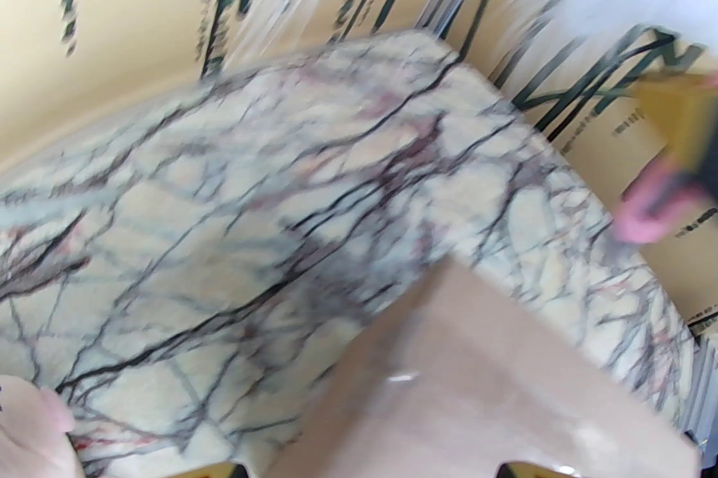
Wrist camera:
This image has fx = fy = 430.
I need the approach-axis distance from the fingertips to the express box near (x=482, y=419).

5.1 centimeters.

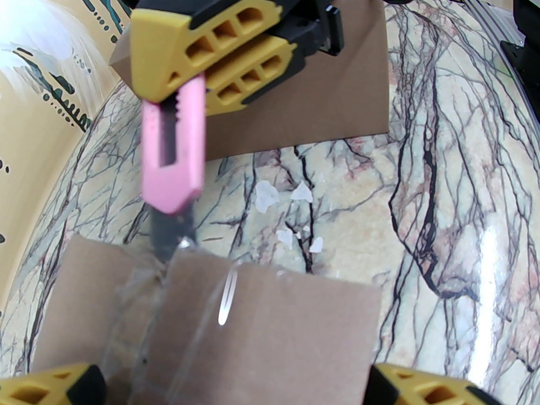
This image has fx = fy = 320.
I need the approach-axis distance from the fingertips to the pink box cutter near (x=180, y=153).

5.0 centimeters.

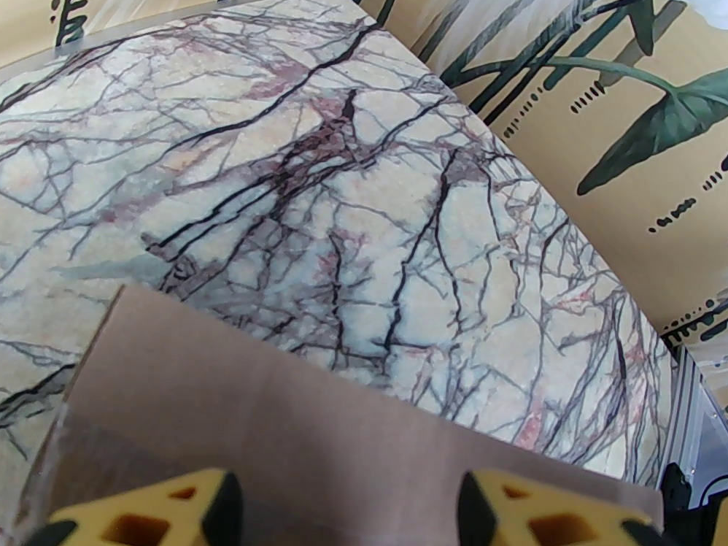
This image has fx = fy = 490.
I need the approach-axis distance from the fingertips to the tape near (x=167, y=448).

0.7 centimeters.

